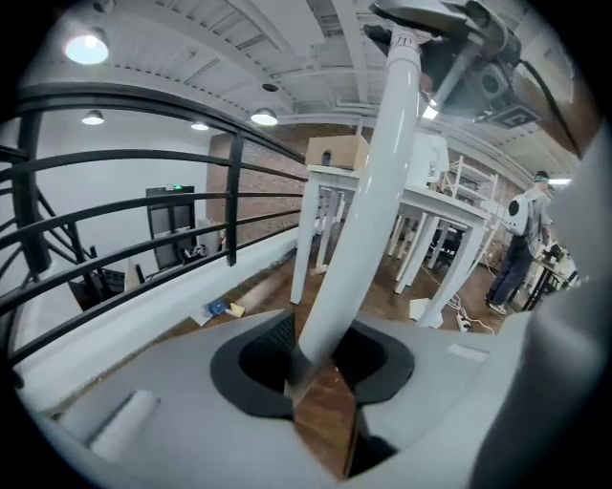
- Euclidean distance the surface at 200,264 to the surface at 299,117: 4.20 m
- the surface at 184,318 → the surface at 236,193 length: 0.74 m
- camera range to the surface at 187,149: 3.85 m
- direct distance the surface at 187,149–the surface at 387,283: 6.83 m
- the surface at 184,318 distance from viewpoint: 0.55 m
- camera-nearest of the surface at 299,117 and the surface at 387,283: the surface at 387,283
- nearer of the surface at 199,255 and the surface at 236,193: the surface at 236,193
